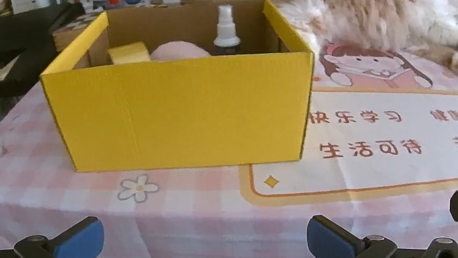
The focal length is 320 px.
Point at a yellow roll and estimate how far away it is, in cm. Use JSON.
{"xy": [129, 53], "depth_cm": 34.0}
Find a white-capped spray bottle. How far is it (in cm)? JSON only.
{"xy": [226, 30], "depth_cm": 36.7}
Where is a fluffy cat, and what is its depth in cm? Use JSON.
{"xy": [370, 13], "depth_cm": 50.8}
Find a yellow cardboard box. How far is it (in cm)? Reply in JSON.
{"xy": [178, 110], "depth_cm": 26.8}
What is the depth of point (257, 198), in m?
0.276
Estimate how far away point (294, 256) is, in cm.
28.5
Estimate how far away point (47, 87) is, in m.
0.249
